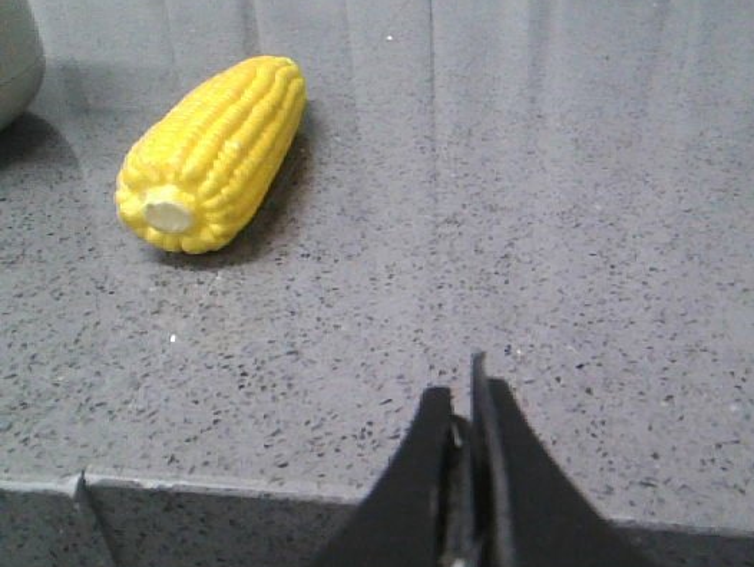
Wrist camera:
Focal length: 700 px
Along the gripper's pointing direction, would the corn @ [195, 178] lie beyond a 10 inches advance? nope
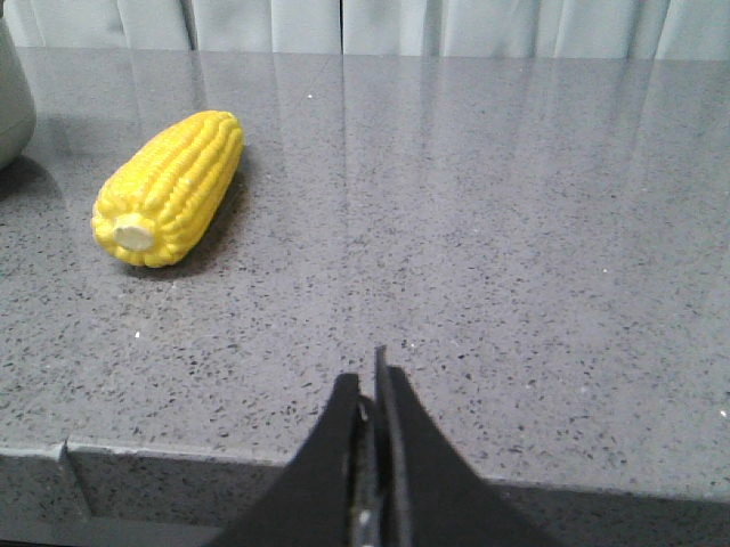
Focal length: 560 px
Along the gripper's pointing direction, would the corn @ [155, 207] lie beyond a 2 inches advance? yep
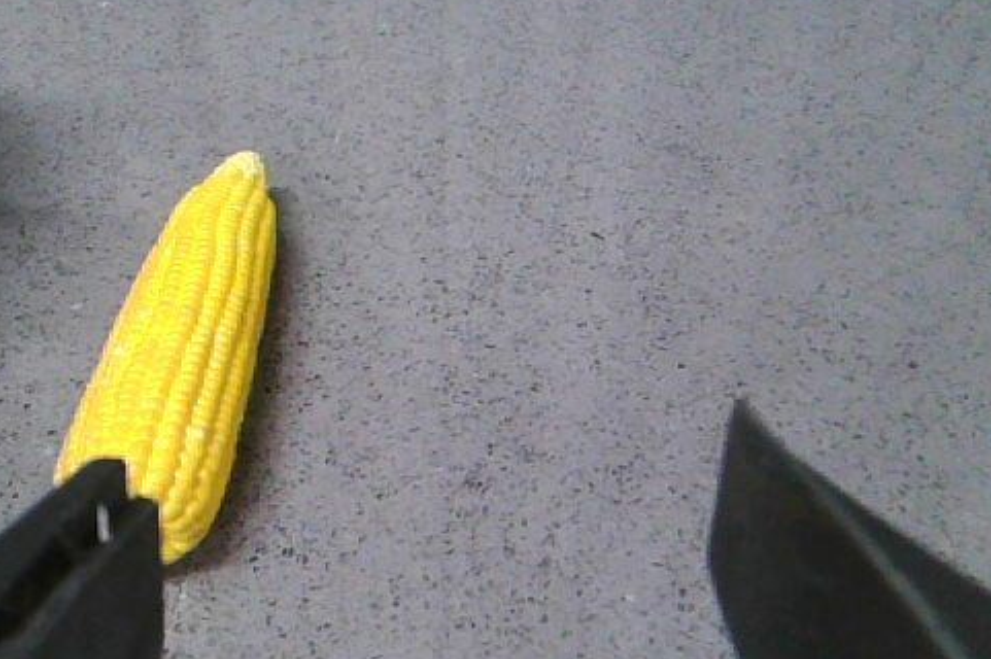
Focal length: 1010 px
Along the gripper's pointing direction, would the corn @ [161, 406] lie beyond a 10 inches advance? nope
